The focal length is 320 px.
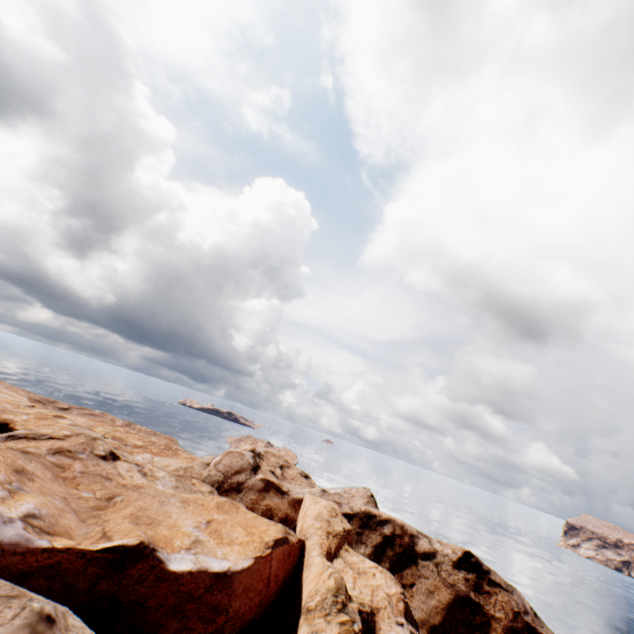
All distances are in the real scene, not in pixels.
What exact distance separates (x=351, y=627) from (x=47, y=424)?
28.8 meters

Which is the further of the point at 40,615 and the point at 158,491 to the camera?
the point at 158,491

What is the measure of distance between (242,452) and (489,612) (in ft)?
110

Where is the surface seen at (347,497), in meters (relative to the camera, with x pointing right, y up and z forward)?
(4.19, -25.09, 44.00)

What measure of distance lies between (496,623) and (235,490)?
3190 centimetres

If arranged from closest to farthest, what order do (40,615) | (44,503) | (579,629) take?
(40,615), (44,503), (579,629)

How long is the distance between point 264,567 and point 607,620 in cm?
8273

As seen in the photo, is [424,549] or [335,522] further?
[424,549]

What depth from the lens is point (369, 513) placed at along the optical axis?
40062 millimetres

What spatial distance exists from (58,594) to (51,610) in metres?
7.01

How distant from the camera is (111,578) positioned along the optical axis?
1661cm

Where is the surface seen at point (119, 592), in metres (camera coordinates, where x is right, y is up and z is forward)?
(-10.63, -14.84, 17.05)

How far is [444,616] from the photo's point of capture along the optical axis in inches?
1323

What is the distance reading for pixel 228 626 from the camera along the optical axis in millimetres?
20297

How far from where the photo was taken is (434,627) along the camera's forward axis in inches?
1303

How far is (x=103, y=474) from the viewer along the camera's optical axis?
25.7 metres

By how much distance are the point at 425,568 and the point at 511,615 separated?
9186 millimetres

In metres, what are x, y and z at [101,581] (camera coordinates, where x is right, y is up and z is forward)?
(-11.15, -13.71, 16.41)

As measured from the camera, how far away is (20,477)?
17469 mm

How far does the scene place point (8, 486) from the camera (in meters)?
16.2

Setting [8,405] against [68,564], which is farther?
[8,405]

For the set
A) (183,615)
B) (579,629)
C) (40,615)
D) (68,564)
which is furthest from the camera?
(579,629)

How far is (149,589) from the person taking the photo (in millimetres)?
17344
